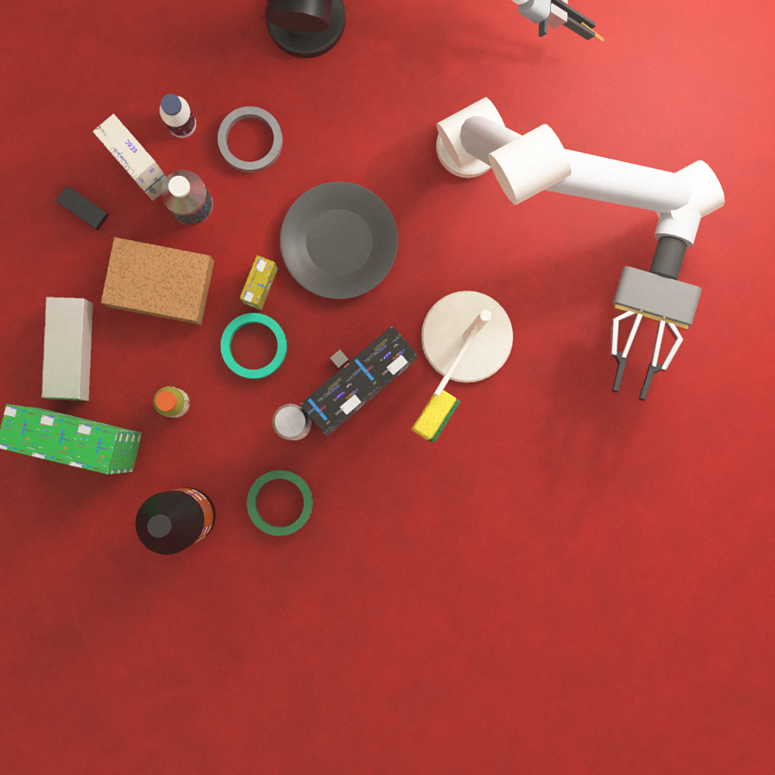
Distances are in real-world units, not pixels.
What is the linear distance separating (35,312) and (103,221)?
18.0 centimetres

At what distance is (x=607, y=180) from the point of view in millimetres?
1933

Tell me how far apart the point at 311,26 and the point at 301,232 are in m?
0.318

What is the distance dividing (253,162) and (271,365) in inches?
12.62

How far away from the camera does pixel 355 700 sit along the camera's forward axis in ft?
7.217

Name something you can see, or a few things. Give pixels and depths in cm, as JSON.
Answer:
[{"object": "box", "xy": [69, 439], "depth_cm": 199.3}]

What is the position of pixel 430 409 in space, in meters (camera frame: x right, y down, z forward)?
(0.059, 0.030, 1.933)

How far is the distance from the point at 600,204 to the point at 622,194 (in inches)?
10.78

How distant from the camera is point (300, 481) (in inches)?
86.21

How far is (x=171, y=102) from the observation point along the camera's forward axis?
2.106 meters

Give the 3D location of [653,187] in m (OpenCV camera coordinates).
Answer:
(0.377, -0.283, 1.997)

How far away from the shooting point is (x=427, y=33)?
2.248m

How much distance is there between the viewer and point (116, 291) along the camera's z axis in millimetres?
2159

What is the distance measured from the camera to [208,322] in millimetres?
2223

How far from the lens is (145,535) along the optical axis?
1.950 meters
